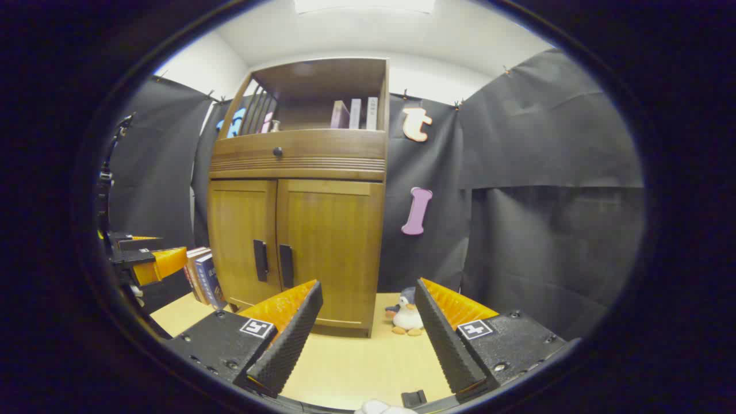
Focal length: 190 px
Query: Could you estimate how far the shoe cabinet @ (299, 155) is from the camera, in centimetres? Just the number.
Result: 41.8
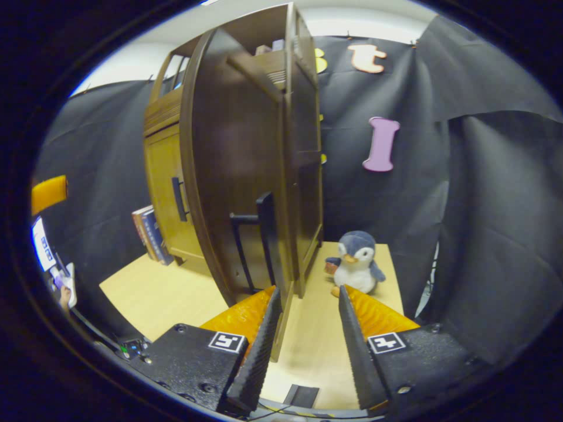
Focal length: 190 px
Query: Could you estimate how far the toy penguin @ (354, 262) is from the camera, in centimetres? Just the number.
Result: 43.5
